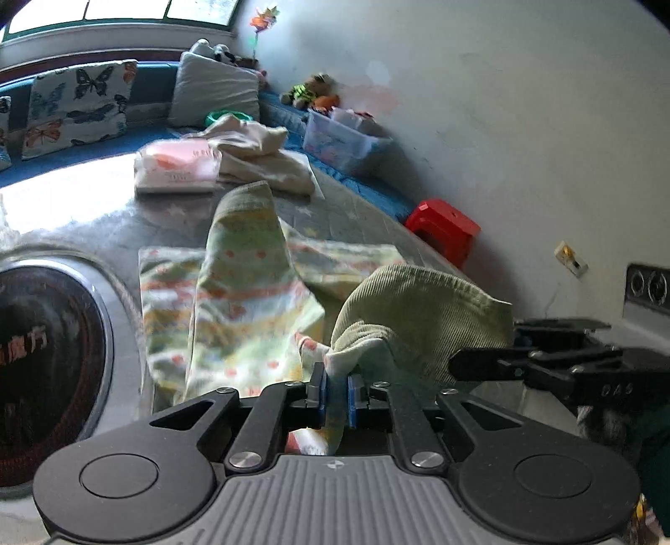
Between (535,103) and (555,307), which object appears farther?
(555,307)

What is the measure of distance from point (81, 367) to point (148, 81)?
1.830m

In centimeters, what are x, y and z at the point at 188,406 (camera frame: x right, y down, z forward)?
(-4.5, 3.4, 8.2)

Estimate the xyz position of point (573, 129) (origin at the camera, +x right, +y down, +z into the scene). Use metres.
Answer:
(1.115, -0.779, 0.993)

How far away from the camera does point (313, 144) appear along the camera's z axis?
5.159 feet

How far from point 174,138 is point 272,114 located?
2.286 feet

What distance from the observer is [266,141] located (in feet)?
1.618

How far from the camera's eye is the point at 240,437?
0.067 meters

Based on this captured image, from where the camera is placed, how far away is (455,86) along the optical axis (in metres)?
1.260

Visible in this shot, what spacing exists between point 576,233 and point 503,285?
497 mm

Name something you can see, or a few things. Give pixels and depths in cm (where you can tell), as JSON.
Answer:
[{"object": "grey table", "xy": [104, 217], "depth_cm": 29.5}, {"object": "clear plastic box", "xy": [339, 143]}, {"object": "round dark hotplate", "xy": [42, 356]}, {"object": "pink-and-white packet", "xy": [176, 167], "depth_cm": 36.2}, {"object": "red stool", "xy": [444, 230], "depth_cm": 128.9}]

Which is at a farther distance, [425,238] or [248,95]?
[248,95]

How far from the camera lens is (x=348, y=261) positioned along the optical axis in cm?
39.6

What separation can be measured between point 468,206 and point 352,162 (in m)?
0.642

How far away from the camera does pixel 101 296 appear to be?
228 mm

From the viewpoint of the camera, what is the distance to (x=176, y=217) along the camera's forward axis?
343 mm

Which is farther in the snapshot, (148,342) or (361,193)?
(361,193)

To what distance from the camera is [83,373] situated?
6.94 inches
